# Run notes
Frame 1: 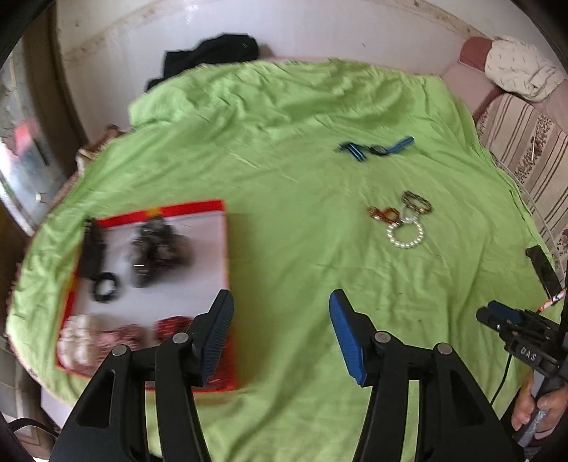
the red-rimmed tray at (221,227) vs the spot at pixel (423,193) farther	spot at pixel (423,193)
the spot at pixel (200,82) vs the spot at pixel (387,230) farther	spot at pixel (200,82)
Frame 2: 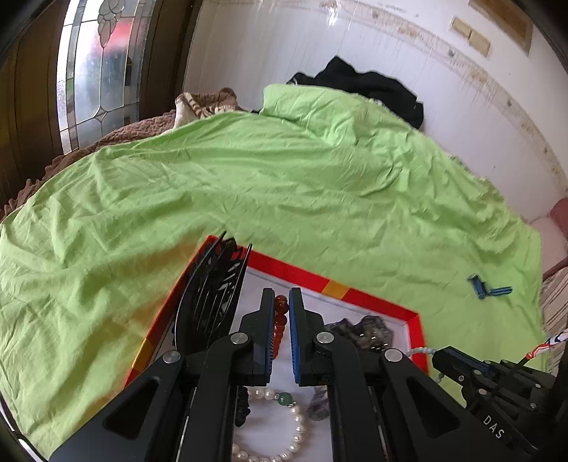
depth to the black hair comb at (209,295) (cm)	15
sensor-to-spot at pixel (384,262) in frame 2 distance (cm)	31
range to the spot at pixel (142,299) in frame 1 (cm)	23
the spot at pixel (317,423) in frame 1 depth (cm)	15
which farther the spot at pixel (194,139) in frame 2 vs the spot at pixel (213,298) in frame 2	spot at pixel (194,139) in frame 2
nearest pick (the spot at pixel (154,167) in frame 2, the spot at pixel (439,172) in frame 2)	spot at pixel (154,167) in frame 2
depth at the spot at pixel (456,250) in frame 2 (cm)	41
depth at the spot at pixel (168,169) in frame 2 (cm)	29
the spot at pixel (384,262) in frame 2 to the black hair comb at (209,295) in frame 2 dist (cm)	26
